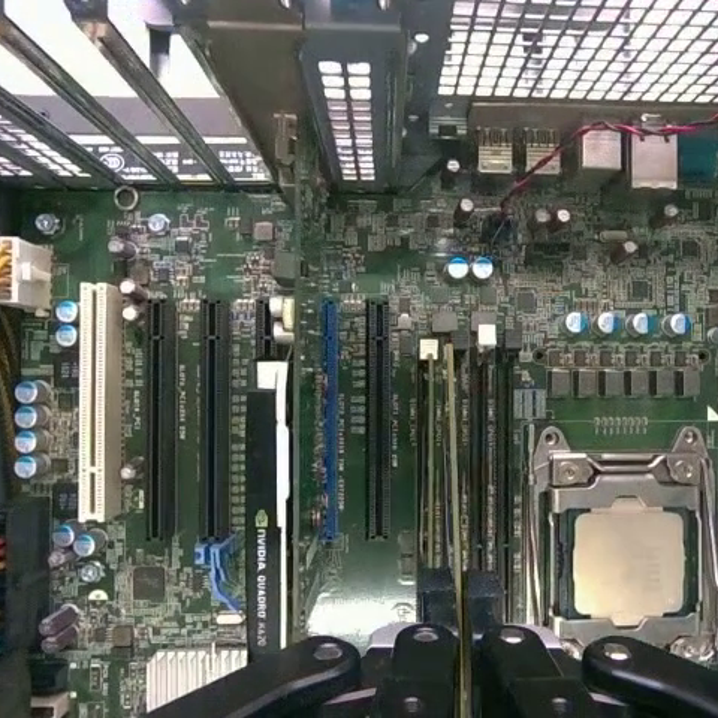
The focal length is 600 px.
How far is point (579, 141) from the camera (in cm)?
20.9
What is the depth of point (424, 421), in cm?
22.5
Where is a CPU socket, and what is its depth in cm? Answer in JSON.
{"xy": [630, 561], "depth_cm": 22.6}
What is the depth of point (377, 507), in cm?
22.8
